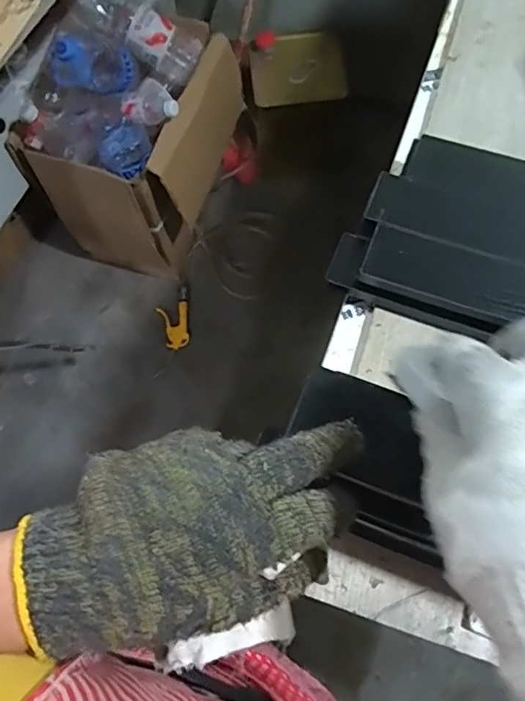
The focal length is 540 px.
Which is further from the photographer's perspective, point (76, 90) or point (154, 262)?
point (154, 262)

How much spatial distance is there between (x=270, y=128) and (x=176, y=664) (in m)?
1.400

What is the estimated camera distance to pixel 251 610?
0.248 metres

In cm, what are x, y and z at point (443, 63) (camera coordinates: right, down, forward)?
(20.5, -32.5, 60.9)

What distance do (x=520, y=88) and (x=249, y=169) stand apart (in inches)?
41.00

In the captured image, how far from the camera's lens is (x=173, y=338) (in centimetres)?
146.5

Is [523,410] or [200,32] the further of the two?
[200,32]

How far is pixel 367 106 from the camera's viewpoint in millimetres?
1431

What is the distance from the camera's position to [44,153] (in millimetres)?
1177

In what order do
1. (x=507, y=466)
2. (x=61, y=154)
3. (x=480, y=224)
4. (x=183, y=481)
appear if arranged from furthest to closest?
1. (x=61, y=154)
2. (x=480, y=224)
3. (x=183, y=481)
4. (x=507, y=466)

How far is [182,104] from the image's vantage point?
1156mm

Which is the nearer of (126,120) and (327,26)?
(126,120)

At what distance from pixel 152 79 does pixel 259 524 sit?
47.50 inches

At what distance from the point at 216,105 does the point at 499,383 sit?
47.66 inches

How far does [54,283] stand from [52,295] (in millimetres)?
36

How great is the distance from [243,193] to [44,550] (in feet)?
4.795

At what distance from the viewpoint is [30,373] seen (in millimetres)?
1468

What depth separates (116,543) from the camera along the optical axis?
226 mm

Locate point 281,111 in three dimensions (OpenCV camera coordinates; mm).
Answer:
(51, -629, 1417)

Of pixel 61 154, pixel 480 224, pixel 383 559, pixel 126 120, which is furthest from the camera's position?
pixel 61 154

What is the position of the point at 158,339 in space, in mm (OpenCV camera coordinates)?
(-286, -30, 1477)

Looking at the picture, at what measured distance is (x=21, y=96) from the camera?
1139 millimetres

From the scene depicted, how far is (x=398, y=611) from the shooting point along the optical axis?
15.42 inches
